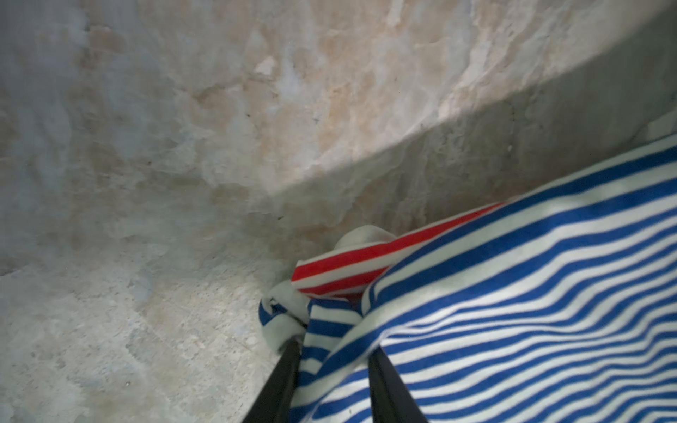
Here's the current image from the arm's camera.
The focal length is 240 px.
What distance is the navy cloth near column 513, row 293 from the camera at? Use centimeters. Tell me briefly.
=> 8.7 centimetres.
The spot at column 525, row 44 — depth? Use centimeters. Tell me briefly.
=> Maybe 10.1 centimetres.
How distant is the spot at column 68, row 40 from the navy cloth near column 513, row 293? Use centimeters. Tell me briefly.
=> That's roughly 18.2 centimetres.
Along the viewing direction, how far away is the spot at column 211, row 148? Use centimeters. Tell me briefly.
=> Depth: 9.9 centimetres.
